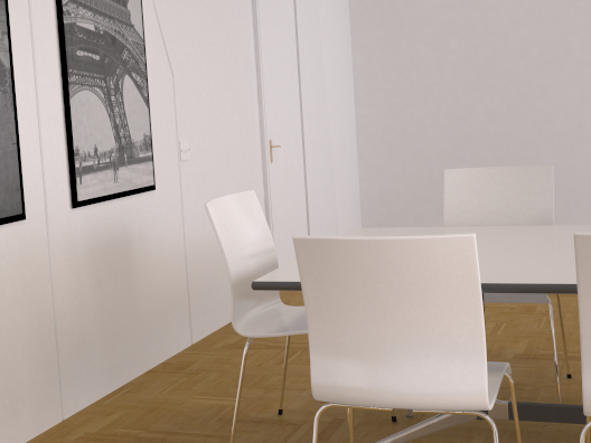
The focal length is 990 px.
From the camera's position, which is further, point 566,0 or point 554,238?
point 566,0

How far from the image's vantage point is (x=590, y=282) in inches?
95.3

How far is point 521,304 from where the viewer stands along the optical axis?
5.94 m

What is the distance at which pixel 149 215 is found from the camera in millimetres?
4930

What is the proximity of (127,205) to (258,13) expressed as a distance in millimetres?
2514

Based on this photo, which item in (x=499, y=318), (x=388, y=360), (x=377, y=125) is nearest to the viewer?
(x=388, y=360)

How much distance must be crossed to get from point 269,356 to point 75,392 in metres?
1.13

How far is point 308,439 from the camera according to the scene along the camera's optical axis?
3807 millimetres

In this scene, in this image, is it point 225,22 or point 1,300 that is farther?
point 225,22

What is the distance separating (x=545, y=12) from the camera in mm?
8485

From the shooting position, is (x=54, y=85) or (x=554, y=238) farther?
(x=54, y=85)

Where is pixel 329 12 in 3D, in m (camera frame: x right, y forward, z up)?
(0.29, 8.45, 1.78)

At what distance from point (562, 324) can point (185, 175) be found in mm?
2110

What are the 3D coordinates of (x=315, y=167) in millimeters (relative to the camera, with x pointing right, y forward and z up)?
(155, 7987, 438)

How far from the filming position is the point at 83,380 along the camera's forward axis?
4.33 m

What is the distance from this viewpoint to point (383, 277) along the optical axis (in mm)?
2552

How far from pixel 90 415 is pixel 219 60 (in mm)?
2411

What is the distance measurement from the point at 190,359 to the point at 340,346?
251 cm

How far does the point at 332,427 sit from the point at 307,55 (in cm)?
447

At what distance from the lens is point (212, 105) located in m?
5.68

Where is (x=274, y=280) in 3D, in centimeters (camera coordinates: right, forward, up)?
(-7, 313, -18)

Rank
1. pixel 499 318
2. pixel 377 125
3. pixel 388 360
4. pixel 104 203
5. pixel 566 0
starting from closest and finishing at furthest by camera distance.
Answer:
pixel 388 360 < pixel 104 203 < pixel 499 318 < pixel 566 0 < pixel 377 125

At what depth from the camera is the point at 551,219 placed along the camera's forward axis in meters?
4.33
